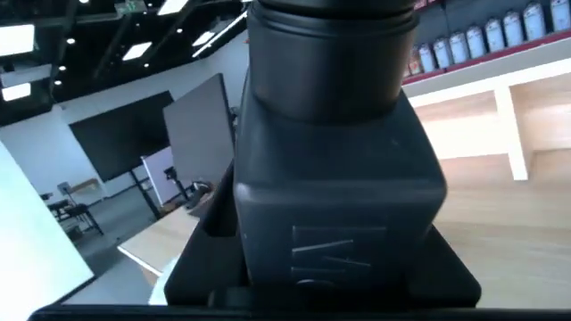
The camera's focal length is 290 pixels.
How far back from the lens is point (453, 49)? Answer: About 163.2 cm.
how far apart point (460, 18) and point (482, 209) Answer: About 177.4 cm.
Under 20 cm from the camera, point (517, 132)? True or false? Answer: False.
